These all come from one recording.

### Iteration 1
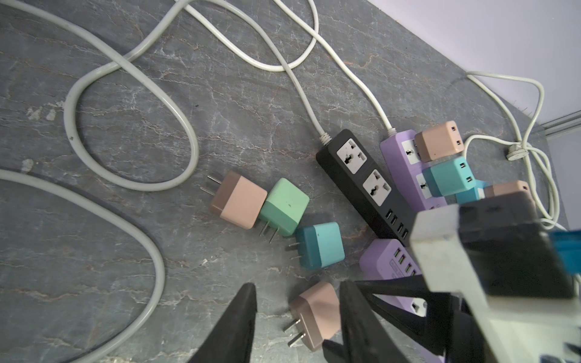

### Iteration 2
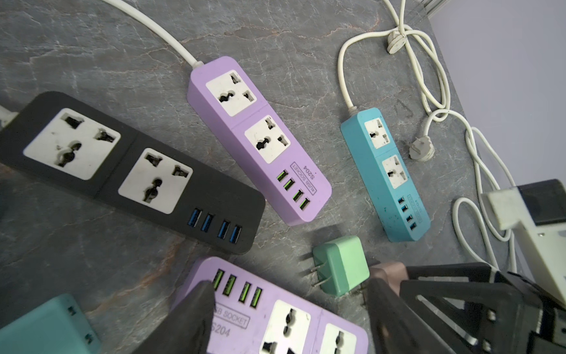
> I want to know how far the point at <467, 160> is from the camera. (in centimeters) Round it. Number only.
43
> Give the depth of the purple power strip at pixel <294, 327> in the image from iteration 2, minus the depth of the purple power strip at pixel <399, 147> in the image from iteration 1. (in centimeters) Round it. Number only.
-13
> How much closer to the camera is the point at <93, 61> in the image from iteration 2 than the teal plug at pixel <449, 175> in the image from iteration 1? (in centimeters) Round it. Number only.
9
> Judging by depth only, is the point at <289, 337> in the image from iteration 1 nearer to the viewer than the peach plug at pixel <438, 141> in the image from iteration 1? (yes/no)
Yes
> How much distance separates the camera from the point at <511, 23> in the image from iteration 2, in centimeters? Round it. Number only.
45
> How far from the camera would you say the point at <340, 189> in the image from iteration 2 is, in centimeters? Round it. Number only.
26
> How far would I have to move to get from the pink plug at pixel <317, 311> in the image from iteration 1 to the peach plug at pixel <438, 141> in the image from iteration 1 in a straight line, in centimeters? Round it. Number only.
25
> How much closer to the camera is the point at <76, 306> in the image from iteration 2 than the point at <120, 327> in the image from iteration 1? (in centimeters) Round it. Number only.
3
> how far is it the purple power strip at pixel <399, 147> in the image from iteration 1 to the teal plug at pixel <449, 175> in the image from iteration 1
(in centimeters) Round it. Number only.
7
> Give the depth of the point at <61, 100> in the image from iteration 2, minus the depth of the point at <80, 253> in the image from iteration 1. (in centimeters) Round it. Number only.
-3
